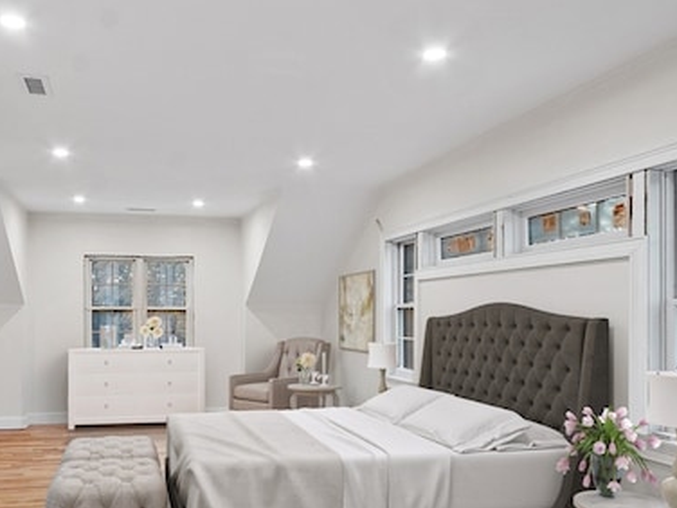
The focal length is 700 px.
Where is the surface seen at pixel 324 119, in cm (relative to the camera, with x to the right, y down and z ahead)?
(-9, -82, 439)

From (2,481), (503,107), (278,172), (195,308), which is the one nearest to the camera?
(503,107)

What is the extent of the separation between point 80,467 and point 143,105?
79.1 inches

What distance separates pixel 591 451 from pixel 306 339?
16.0ft

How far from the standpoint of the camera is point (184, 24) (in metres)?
2.89

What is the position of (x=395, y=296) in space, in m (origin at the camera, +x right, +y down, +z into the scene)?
(0.50, 0.39, 6.41)

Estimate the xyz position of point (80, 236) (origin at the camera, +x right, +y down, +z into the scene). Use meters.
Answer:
(-2.97, -0.20, 7.86)

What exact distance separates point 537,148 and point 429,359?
172 centimetres

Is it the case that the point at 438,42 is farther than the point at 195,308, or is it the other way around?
the point at 195,308

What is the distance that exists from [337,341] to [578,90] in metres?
4.40

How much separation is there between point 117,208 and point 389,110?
4266 millimetres

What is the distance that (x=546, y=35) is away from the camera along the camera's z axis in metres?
3.12

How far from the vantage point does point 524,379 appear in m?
4.00

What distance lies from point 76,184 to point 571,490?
4.77 metres

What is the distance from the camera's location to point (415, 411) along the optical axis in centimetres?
423

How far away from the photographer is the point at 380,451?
134 inches

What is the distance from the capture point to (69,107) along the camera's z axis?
395 centimetres

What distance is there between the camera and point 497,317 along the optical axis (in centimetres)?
436

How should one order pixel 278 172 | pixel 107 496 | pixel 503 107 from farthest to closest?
pixel 278 172, pixel 503 107, pixel 107 496

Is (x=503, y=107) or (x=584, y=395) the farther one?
(x=503, y=107)

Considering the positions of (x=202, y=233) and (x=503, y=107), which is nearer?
(x=503, y=107)

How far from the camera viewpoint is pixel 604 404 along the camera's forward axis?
138 inches

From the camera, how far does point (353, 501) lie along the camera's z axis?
3.19 meters
